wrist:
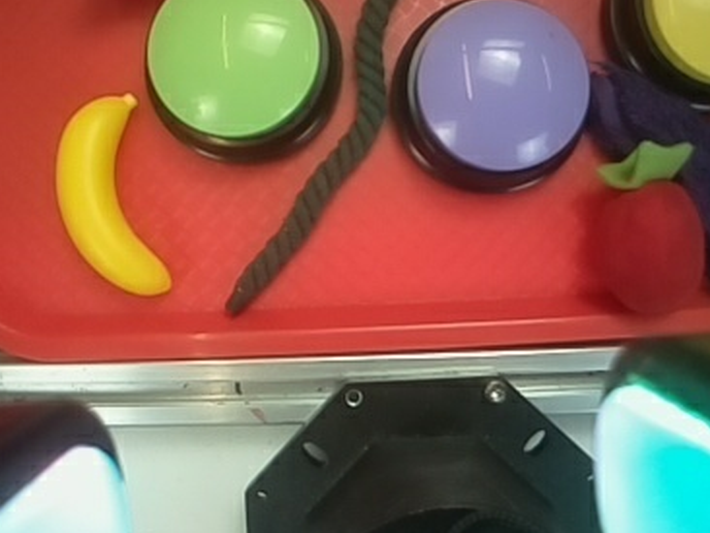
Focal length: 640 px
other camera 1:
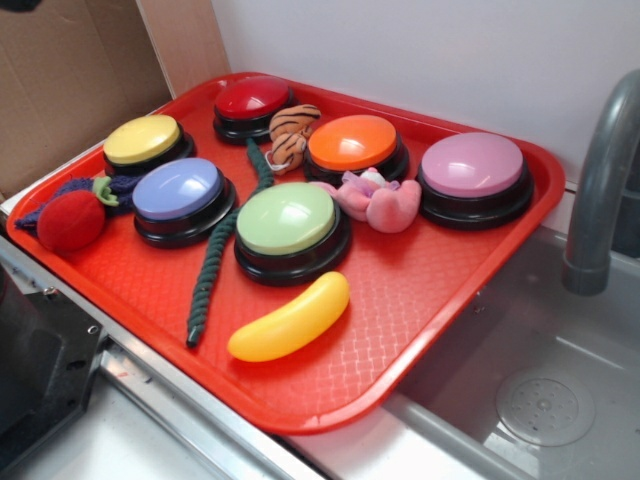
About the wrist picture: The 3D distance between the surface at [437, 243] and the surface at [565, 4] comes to thirteen centimetres.
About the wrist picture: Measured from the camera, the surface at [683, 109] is twenty-eight centimetres away.
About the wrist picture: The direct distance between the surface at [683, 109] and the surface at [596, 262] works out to eight centimetres.
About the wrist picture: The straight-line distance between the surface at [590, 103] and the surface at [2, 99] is twenty-eight centimetres.
